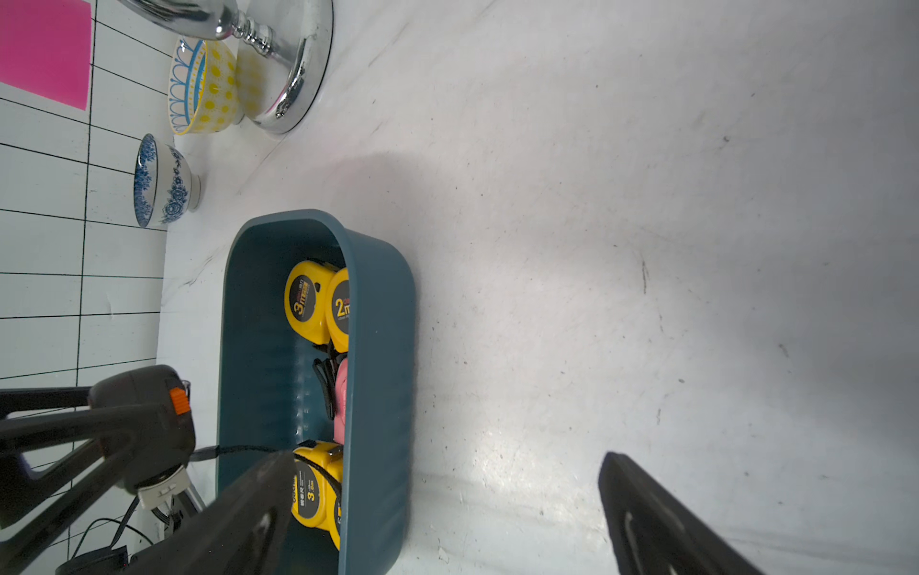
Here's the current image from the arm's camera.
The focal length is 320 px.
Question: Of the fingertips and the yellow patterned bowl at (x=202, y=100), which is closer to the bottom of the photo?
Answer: The fingertips are nearer the bottom of the photo than the yellow patterned bowl at (x=202, y=100).

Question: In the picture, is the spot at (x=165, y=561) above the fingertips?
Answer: No.

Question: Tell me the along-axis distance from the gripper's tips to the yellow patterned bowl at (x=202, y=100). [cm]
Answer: 32.2cm forward.

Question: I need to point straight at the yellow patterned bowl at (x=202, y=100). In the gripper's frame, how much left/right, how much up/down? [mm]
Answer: Shift 262mm to the left and 101mm up.

